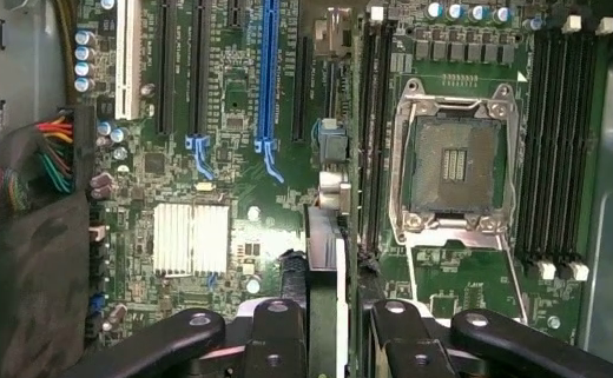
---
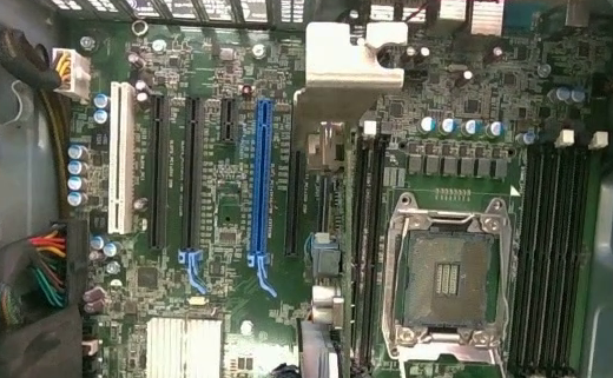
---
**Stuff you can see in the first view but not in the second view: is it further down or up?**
down

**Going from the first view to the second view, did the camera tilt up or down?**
up

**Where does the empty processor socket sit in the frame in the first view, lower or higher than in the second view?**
higher

